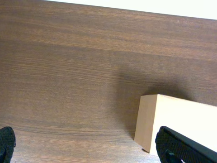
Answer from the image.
Q: How far should I advance the hand so its fingertips are level with the box at <187, 124>?
A: ~19.0 cm
Q: How far must the arm move sideways so the gripper is aligned with the box at <187, 124>?
A: right: 23.2 cm
